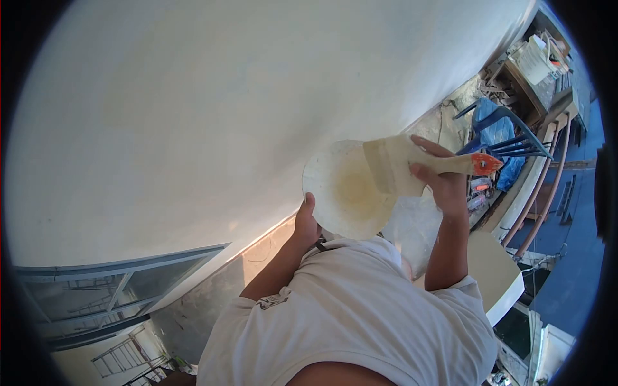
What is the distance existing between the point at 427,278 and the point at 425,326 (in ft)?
0.660

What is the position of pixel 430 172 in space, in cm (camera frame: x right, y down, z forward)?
(16.7, -2.9, 23.6)

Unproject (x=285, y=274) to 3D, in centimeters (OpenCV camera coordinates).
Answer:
(-4.9, 16.6, 38.0)

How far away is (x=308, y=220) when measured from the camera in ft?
1.327

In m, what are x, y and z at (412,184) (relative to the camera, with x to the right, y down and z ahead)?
(0.157, -0.014, 0.271)

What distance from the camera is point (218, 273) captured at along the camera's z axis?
148.4 centimetres

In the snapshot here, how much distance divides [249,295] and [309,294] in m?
0.169

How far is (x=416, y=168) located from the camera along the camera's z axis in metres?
0.246

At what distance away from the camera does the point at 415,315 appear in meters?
0.176

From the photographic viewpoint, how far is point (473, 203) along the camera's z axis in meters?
1.046

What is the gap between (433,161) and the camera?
0.228m

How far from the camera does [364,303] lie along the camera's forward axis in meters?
0.213

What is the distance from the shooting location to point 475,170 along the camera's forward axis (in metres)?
0.183

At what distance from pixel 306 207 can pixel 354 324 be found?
26.2cm

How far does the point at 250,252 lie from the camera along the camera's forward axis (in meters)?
1.480
